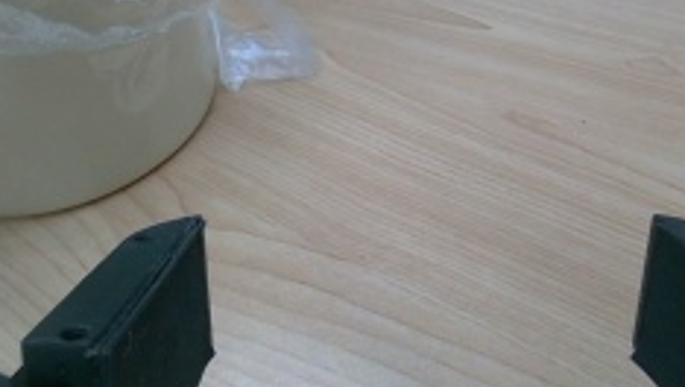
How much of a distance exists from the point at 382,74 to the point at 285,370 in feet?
0.476

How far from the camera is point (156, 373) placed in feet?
0.258

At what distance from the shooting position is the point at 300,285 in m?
0.207

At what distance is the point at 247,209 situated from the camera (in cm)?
23.3

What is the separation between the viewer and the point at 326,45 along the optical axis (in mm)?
303

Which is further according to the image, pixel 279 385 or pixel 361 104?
pixel 361 104

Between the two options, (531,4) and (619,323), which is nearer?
(619,323)

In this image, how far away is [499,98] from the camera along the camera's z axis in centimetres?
25.9

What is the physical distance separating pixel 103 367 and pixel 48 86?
0.520 feet

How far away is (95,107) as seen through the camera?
215mm

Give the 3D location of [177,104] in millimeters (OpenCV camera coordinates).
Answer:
(-62, -34, 245)

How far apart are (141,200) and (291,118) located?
0.068 m

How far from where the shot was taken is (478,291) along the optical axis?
0.641 ft

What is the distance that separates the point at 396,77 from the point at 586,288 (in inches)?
5.05

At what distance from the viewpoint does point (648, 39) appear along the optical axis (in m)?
0.275

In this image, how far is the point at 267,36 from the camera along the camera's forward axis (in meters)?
0.290

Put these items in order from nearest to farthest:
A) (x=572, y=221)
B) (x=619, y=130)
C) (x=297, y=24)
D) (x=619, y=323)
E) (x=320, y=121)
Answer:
1. (x=619, y=323)
2. (x=572, y=221)
3. (x=619, y=130)
4. (x=320, y=121)
5. (x=297, y=24)

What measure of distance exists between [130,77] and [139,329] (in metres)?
0.159

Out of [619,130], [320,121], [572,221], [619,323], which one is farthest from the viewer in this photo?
[320,121]

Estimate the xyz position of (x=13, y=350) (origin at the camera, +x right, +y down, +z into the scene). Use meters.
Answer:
(-0.104, 0.050, 0.203)

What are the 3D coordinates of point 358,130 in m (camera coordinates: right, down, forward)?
(0.007, -0.025, 0.257)

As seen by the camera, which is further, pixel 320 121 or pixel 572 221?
pixel 320 121

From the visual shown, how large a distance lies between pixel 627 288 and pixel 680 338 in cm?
11.0
